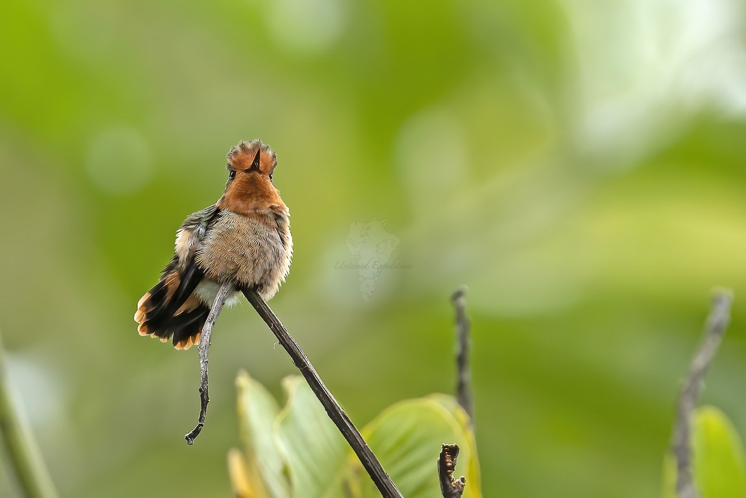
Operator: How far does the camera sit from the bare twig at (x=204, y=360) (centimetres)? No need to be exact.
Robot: 28 cm.
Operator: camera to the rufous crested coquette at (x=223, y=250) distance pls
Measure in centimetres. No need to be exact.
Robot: Approximately 33 cm.
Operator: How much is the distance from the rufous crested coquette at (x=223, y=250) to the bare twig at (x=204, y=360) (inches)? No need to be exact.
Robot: I get 2 in.
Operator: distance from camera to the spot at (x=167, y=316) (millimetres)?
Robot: It's roughly 341 mm from the lens.
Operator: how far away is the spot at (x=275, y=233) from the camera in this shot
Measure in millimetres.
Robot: The camera is 344 mm from the spot at (x=275, y=233).
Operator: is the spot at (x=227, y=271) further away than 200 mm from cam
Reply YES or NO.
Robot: YES.
